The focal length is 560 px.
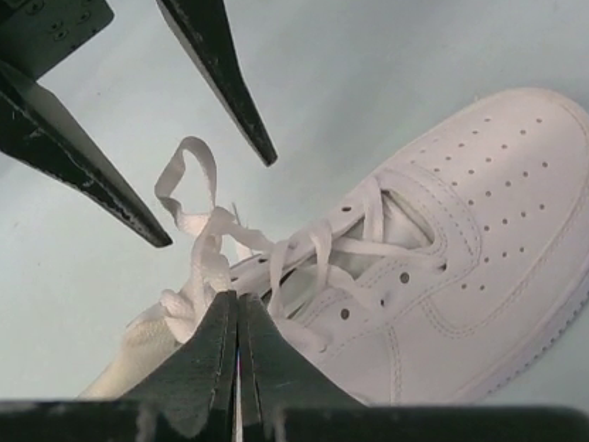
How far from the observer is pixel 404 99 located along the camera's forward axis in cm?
30.8

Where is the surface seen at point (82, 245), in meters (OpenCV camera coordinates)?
(-0.152, 0.018, 0.384)

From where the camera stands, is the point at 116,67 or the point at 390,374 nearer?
the point at 390,374

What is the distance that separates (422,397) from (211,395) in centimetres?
15.5

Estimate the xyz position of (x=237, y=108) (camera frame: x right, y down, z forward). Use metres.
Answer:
(-0.019, -0.037, 0.186)

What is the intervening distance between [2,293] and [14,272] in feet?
0.07

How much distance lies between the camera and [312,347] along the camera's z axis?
19.5cm

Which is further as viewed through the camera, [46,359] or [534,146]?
[46,359]

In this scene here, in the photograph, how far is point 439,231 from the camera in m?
0.20

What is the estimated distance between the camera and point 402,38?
1.051 feet

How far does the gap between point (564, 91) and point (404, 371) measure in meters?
0.16

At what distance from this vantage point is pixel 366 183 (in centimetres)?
22.0

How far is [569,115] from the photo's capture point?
0.22m

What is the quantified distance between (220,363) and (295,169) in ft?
0.78

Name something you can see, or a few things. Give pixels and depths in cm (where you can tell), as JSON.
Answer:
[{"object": "shoe", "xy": [506, 208], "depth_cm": 20.9}, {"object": "laces", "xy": [307, 251]}]

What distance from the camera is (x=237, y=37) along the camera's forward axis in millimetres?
379

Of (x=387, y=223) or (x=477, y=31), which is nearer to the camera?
(x=387, y=223)

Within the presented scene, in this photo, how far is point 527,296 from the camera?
0.21 metres
